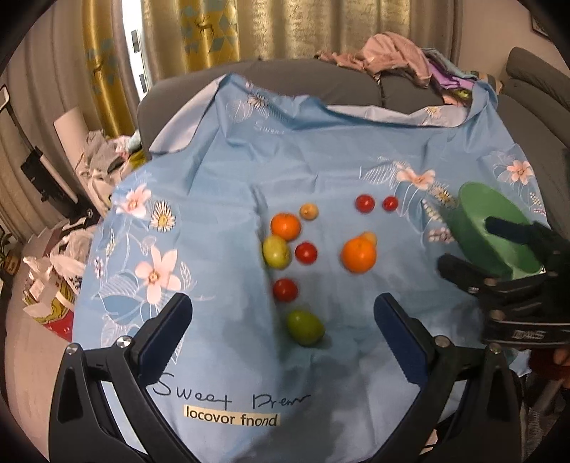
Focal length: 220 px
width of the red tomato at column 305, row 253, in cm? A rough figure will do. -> 3
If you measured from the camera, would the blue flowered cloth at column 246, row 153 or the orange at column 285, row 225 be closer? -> orange
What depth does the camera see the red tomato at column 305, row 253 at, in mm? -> 269
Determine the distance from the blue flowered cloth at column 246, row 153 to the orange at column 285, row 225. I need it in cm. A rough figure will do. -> 25
